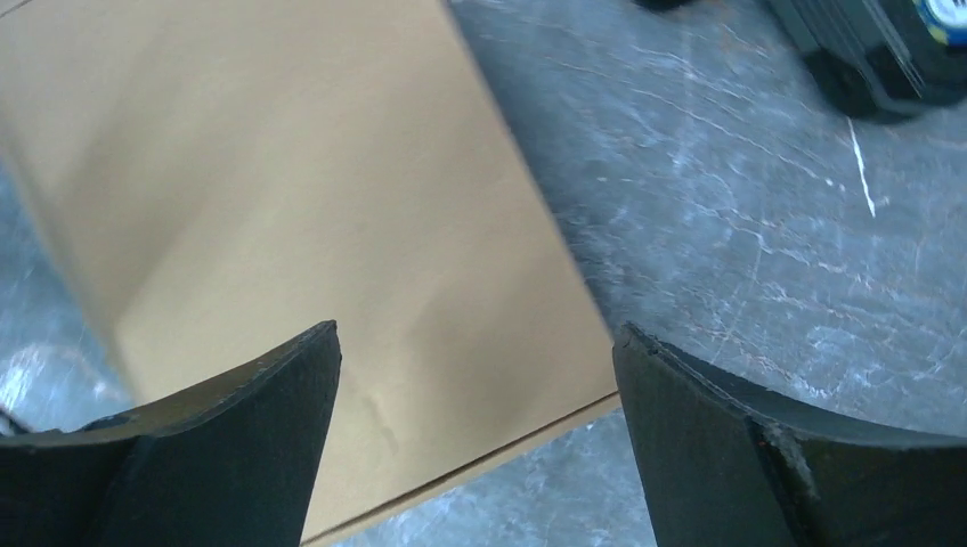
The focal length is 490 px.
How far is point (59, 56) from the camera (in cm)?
20.2
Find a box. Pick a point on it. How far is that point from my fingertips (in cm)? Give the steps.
Where the fingertips would meet: at (475, 330), depth ≈ 15.0 cm
Box: at (263, 162), depth ≈ 19.9 cm
Forward = object depth − fingertip depth = 19.9 − 15.0 = 4.9 cm
Right of the fingertips ≈ -8.7 cm
Down from the fingertips ≈ -6.3 cm
Distance = √(forward² + right² + down²) = √(4.9² + (-8.7)² + (-6.3)²) = 11.8 cm
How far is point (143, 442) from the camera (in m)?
0.063
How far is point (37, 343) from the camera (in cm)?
27.2
